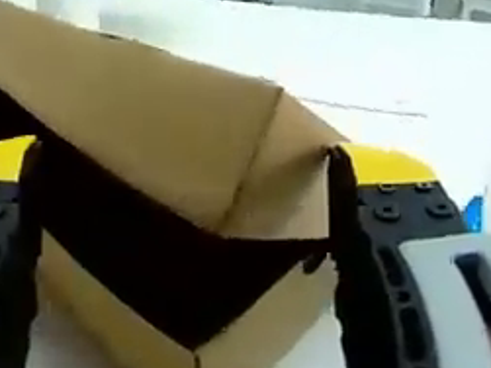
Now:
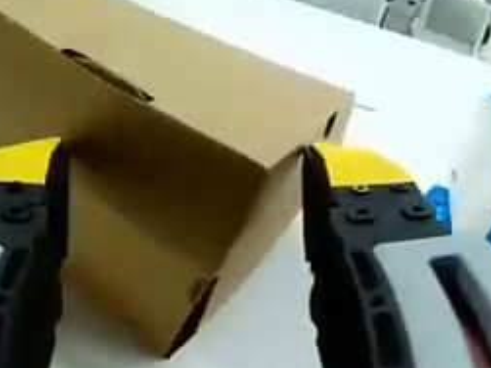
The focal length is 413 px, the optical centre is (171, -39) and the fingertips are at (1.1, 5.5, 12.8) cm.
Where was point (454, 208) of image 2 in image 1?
[485, 215]
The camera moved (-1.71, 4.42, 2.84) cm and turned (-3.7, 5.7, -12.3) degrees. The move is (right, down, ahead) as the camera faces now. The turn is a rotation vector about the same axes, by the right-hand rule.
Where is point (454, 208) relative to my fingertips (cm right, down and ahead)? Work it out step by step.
Match in image 1: (485, 215)
Lens distortion: large, but it mostly cancels out here
With the camera's turn undone = (485, 215) rotated by (3.7, -5.7, 12.3) degrees = (363, 217)
Shift in x = 363 − 454 = -91 px
Pixels from centre = 363 − 171 = 192 px
Depth = (focal length × move right − pixels from centre × move ahead) / shift = (413 × (-1.71) − 192 × 2.84) / (-91) = (-706.23 − 545.28) / (-91) = -1251.51 / (-91) = 13.8 cm
Right of the camera ≈ 13.8 cm
Down from the camera ≈ 12.1 cm
From the fingertips = (right, down, depth) − fingertips = (13.8, 12.1, 13.8) − (1.1, 5.5, 12.8) = (12.7, 6.6, 1.0) cm
Is that point where the fingertips would close? no
